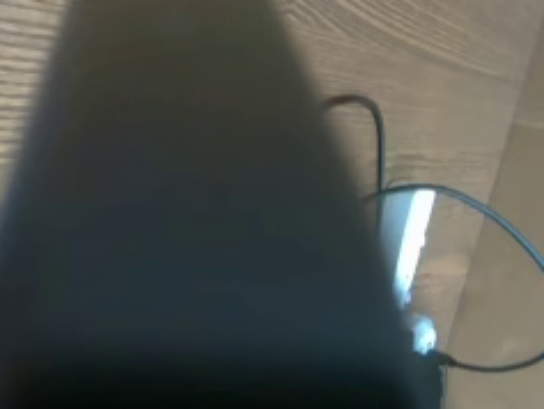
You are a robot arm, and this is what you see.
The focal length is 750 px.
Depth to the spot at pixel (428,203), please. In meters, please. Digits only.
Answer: 0.682
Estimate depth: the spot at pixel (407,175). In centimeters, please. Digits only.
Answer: 69.4
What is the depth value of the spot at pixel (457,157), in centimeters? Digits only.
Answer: 82.3
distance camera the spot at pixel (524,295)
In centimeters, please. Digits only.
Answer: 101.1
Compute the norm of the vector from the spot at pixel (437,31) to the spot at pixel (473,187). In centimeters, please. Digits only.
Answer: 31.2
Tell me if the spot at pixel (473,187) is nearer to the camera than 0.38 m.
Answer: nope
